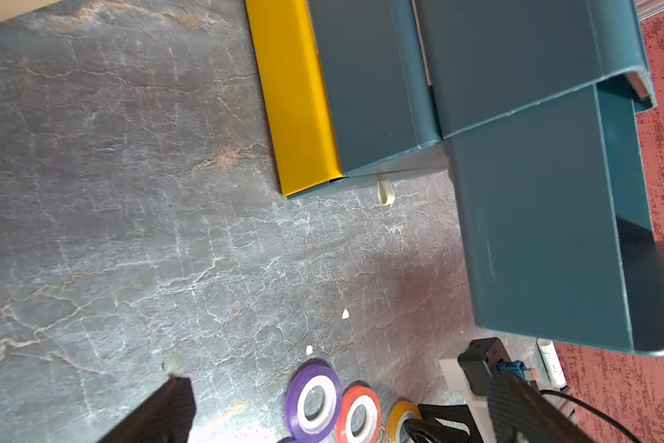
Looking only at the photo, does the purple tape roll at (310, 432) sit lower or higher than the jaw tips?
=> lower
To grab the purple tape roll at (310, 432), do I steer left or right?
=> left
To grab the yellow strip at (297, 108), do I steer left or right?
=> left
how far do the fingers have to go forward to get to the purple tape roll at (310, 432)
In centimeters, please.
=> 8.6 centimeters
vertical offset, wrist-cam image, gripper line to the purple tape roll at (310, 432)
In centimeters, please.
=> down by 17.0 centimeters
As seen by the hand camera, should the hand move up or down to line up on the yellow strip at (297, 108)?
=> up
